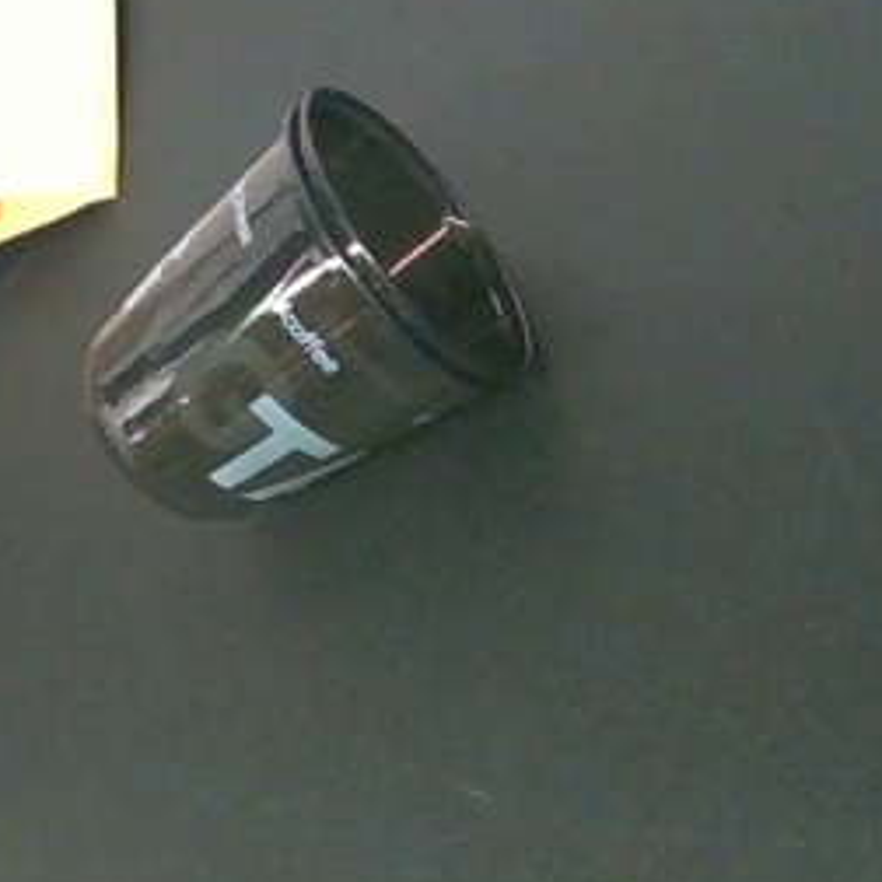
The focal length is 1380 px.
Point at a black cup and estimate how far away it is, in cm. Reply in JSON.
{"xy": [337, 306], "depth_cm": 31.0}
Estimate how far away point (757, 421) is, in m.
0.314
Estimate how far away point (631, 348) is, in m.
0.344
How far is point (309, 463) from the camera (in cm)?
34.4
